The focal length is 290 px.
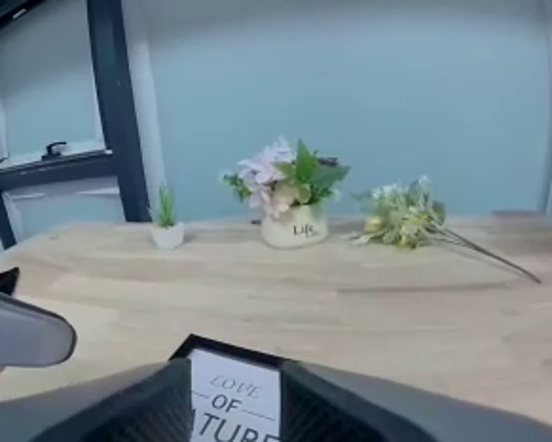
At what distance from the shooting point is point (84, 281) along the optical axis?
1.359 ft

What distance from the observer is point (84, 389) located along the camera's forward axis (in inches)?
2.50

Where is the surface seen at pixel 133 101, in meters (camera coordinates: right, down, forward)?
(-0.521, -0.456, 0.939)

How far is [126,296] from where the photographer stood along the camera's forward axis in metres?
0.375

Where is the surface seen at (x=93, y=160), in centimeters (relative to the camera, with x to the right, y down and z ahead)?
(-70.2, -24.3, 95.9)

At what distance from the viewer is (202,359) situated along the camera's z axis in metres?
0.259

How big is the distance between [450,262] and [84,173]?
3.991ft

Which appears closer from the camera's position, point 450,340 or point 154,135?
point 450,340

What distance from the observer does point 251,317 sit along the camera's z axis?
1.099 ft

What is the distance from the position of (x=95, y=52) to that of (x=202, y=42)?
385mm

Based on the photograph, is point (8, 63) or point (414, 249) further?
point (8, 63)

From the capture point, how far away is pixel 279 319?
331 mm

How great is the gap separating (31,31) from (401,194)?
1535 millimetres

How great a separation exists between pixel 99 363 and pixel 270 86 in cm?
91.1

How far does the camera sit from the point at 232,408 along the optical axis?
0.208m

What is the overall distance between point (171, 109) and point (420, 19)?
905 millimetres

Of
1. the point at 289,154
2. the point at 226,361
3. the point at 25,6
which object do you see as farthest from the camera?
the point at 25,6

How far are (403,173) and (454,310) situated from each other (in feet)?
2.365

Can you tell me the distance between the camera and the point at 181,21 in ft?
2.786

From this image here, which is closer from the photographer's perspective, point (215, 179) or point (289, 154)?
point (289, 154)

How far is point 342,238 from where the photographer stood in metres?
0.549

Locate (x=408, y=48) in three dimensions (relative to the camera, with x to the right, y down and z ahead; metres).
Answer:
(0.443, -0.550, 0.827)

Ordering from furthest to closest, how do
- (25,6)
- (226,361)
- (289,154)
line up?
(25,6) → (289,154) → (226,361)
